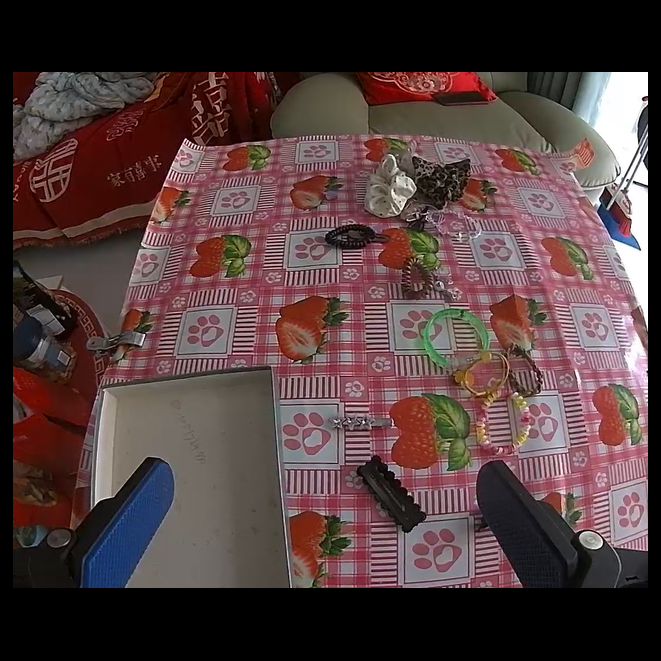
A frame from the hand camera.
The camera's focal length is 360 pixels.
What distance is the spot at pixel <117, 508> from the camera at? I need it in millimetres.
I'd say 75 millimeters.
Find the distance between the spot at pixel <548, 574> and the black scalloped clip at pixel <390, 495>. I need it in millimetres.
274 millimeters
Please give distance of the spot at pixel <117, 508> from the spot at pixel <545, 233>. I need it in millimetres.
Somewhere around 600 millimeters.
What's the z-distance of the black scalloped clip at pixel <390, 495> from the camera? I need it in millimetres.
Depth: 313 millimeters.
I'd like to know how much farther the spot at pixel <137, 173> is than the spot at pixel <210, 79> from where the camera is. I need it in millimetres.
231 millimeters behind.
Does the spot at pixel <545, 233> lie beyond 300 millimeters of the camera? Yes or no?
Yes
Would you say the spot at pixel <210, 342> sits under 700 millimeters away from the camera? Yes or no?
Yes
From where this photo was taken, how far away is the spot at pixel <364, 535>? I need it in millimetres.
I'd estimate 301 millimeters.
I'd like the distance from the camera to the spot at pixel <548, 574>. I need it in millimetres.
58 millimeters, roughly.
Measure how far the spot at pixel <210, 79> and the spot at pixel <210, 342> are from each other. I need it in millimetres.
It's about 844 millimeters.
